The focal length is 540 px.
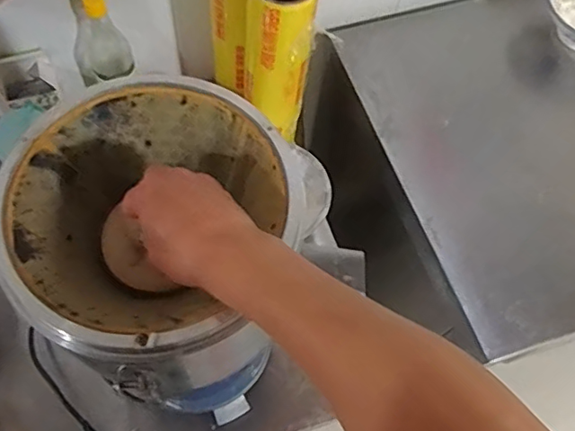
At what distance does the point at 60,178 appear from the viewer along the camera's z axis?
0.433 meters

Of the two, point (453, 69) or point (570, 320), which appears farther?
point (453, 69)

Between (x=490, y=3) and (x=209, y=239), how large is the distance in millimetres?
872

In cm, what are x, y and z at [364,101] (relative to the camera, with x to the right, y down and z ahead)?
(12.0, -17.8, 87.8)

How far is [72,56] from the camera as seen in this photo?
2.653ft

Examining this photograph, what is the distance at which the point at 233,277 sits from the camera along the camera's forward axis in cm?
33.3

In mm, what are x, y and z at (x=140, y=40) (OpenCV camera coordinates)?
(-223, -261, 820)

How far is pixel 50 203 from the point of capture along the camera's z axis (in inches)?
16.58

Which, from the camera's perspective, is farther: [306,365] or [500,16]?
[500,16]

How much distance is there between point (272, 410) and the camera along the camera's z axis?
716mm

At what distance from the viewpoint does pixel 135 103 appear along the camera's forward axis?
1.486 ft

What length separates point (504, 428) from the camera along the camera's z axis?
0.232m

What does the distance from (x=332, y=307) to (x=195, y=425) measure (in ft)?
1.619

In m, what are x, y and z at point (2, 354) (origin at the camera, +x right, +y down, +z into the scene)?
(-0.411, 0.199, 0.732)

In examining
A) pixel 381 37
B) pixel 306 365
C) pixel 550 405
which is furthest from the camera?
pixel 550 405

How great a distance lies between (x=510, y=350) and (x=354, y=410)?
0.531m

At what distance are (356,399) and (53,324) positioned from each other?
8.35 inches

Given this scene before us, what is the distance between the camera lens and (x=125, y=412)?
2.304ft

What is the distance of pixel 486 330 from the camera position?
2.419 feet

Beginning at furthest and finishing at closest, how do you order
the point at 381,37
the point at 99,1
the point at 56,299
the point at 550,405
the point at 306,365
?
the point at 550,405 > the point at 381,37 > the point at 99,1 > the point at 56,299 > the point at 306,365

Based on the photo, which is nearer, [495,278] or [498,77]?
[495,278]

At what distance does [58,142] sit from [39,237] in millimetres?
81

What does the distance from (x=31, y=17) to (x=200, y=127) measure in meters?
0.427
